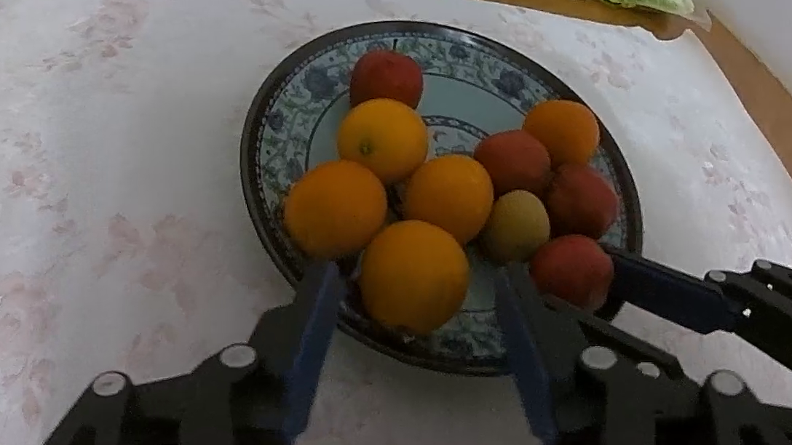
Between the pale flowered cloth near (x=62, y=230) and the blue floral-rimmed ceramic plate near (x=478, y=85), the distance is 206 mm.
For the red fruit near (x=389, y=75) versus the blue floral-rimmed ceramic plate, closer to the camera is the red fruit.
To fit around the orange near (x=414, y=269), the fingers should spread 33 mm.
